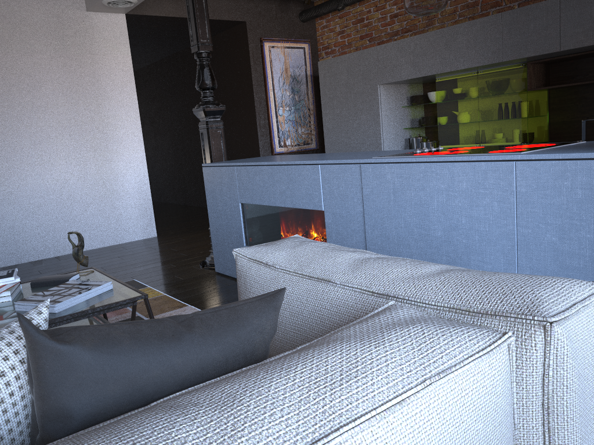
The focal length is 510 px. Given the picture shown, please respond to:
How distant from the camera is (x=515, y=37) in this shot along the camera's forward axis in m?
4.10

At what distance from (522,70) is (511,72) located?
102 millimetres

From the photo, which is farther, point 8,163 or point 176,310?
point 8,163

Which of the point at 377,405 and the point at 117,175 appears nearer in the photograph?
the point at 377,405

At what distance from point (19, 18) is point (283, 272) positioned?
4.80m

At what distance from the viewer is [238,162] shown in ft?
11.3

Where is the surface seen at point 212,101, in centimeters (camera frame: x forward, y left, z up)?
(402, 66, 97)

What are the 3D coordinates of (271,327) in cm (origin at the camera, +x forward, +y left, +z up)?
(93, 5, -18)

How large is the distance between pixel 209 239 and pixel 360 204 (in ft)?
10.3

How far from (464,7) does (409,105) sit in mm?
1086

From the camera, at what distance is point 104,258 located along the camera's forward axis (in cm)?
492

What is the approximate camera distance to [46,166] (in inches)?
201

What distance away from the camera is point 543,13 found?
12.8 ft

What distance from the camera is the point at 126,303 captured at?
2.05 m

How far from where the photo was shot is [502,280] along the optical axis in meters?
1.00

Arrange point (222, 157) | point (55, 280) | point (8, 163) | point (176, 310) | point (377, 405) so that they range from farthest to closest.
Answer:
point (8, 163) → point (222, 157) → point (176, 310) → point (55, 280) → point (377, 405)

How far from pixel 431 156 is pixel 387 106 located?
3405mm

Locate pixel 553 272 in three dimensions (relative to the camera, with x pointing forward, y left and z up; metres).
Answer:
(1.81, -0.90, -0.16)

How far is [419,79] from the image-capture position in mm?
5129

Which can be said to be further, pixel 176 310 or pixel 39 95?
pixel 39 95

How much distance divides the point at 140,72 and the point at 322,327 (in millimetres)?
9048

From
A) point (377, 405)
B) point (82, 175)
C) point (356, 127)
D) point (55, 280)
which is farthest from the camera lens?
point (356, 127)

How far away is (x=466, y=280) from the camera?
3.42 feet
